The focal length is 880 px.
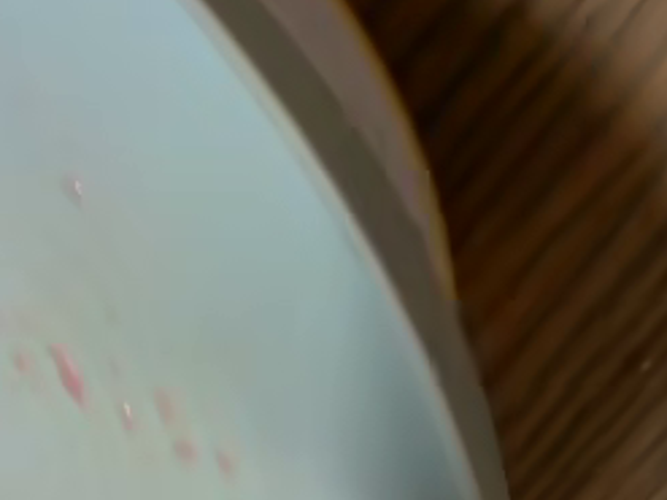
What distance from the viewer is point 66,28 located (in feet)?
0.330

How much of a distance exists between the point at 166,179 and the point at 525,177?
6.8 cm

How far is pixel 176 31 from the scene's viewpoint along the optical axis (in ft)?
0.311

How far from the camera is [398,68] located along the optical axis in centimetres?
15.1

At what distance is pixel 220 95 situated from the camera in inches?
3.74

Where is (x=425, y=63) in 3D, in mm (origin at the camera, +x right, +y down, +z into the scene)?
(16, -32, 149)

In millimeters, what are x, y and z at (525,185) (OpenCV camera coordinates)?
(33, -11, 147)

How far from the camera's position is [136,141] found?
10.1 cm

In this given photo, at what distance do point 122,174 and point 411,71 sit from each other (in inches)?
2.49

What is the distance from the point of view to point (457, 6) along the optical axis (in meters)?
0.145

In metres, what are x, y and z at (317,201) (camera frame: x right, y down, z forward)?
(-0.001, -0.005, 0.094)

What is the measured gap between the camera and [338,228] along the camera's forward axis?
94 millimetres

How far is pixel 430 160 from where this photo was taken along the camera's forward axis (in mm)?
152

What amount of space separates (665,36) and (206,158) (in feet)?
0.255

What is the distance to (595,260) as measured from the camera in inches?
5.70

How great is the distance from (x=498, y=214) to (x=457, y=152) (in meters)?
0.013

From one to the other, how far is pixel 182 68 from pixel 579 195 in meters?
0.074
